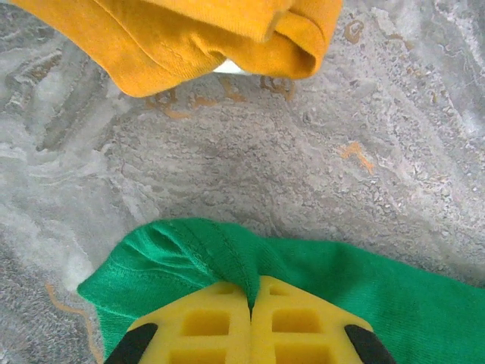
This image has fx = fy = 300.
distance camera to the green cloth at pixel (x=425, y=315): 4.3in
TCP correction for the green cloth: right 2.6in, down 0.8in
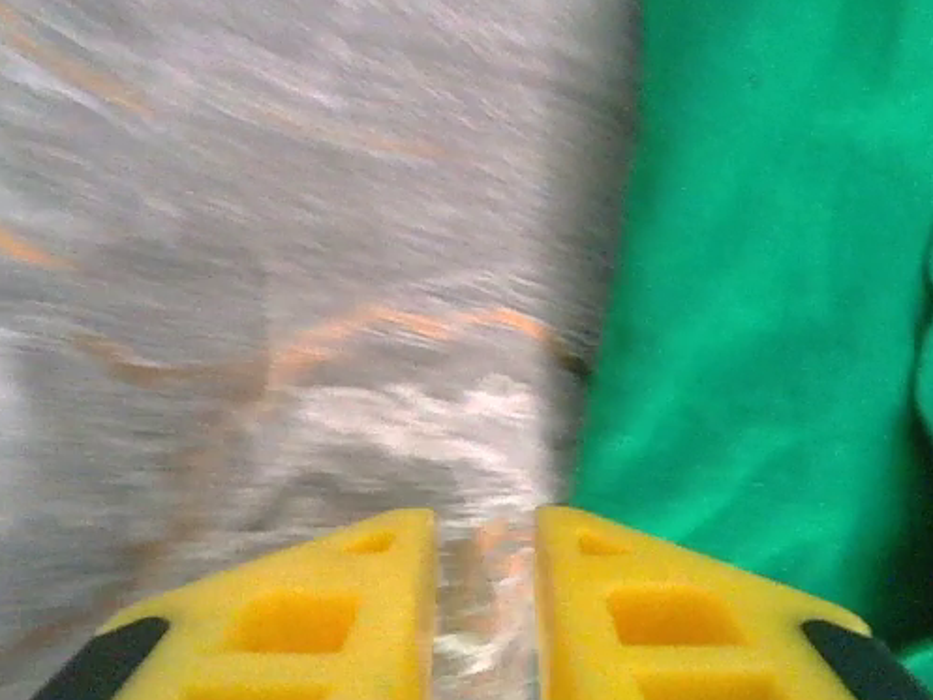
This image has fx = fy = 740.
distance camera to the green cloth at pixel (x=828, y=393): 4.8in
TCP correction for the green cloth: right 2.3in, up 0.0in
